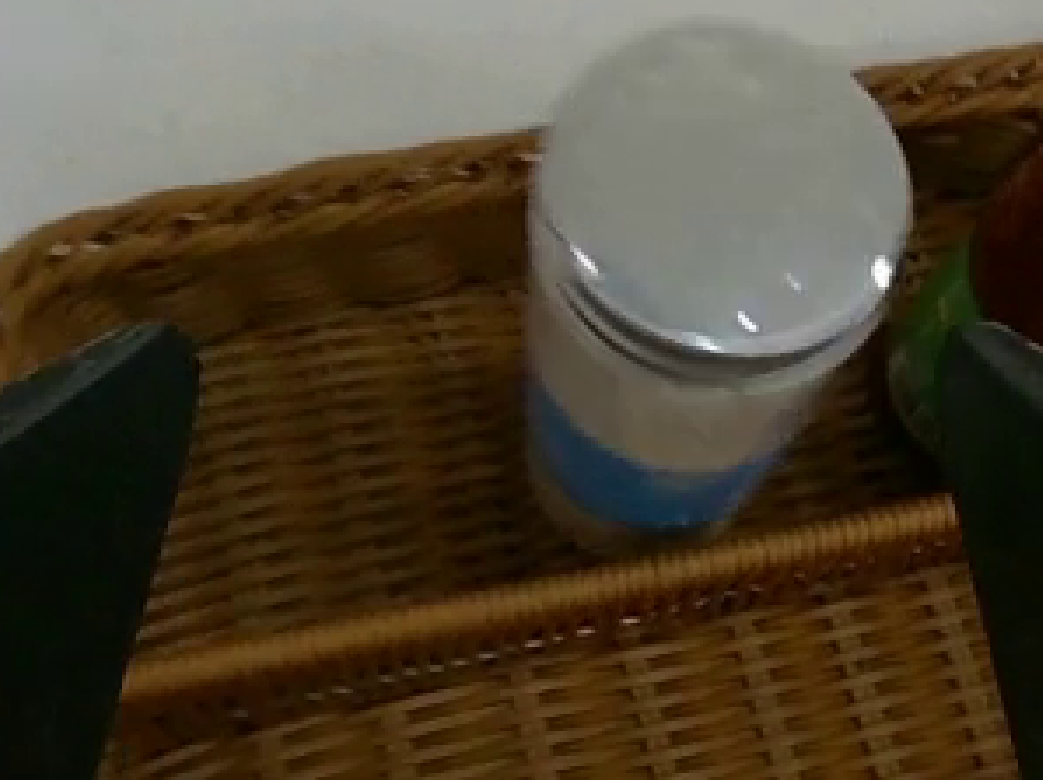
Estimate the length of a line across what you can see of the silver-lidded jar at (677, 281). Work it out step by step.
Real size ≈ 5.6 cm
Edges: (530, 281), (894, 281)
Size in pixels = 894 − 530 = 364 px
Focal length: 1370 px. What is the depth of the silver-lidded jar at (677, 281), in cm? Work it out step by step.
Distance from the camera = focal length × real size ÷ size in pixels = 1370 × 5.6 ÷ 364 = 21.1 cm
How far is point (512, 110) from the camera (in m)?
0.39
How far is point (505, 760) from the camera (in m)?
0.31
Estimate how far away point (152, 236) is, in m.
0.30
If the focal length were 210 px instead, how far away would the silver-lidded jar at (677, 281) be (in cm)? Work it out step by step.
Distance from the camera = focal length × real size ÷ size in pixels = 210 × 5.6 ÷ 364 = 3.2 cm
